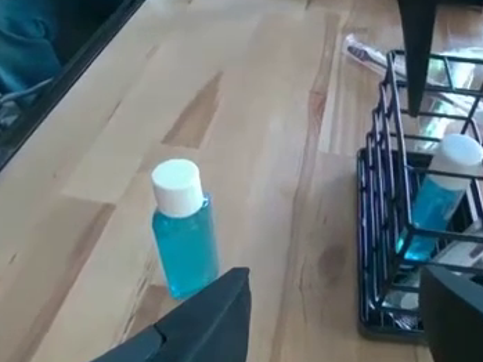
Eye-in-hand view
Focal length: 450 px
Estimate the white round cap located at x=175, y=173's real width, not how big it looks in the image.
Approx. 2.2 centimeters

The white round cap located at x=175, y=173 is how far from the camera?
Approx. 21.4 centimeters

